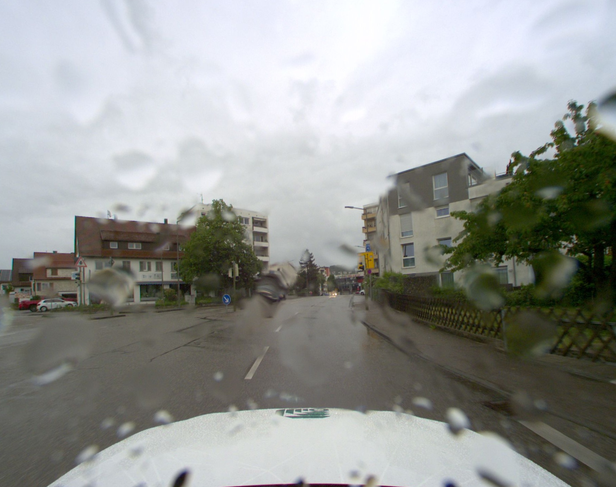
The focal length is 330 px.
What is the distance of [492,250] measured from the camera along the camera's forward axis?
1110cm

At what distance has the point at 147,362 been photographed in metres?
6.57

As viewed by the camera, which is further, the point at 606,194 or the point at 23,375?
the point at 606,194

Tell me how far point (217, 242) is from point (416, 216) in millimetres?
25207

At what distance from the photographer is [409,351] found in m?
7.28

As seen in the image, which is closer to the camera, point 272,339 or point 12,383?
point 12,383

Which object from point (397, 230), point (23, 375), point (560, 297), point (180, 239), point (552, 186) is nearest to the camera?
point (23, 375)

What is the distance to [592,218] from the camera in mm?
10014

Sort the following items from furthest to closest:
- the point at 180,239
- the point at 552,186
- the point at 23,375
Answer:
the point at 180,239 > the point at 552,186 > the point at 23,375

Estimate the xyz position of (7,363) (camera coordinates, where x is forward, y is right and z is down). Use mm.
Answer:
(7020, -6865, 2678)

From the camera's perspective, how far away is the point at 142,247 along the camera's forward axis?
4634 centimetres

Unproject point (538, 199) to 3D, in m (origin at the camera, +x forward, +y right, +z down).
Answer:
(9.82, 6.54, -1.19)

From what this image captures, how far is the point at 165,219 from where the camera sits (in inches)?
2113

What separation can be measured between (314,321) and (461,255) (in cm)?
639

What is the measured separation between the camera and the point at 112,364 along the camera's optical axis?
6.47m

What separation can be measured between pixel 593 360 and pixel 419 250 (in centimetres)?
2676

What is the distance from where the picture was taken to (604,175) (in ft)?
27.4

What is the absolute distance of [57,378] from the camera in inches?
217

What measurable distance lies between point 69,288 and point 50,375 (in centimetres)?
6547

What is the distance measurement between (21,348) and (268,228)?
56.2 metres

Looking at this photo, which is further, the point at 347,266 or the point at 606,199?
the point at 347,266

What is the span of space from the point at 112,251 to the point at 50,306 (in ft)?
32.2

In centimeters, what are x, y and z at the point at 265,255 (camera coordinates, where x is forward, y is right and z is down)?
(6496, -850, 246)
